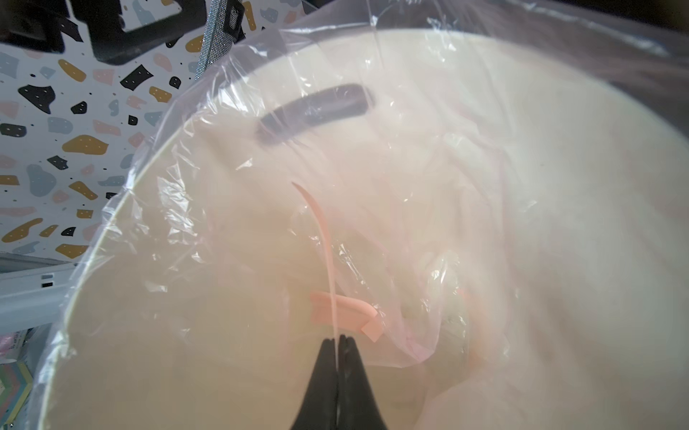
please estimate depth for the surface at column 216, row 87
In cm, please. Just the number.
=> 13.8
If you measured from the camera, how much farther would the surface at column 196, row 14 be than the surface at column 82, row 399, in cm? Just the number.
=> 4.3
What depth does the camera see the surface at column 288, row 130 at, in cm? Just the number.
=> 16.4
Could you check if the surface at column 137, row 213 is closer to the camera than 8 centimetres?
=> Nope
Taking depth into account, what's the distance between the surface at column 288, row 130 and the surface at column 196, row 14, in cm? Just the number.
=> 9.2
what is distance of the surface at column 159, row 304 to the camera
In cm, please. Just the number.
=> 14.9
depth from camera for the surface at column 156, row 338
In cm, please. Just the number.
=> 14.7
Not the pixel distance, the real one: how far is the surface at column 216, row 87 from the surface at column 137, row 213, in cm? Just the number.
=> 8.3
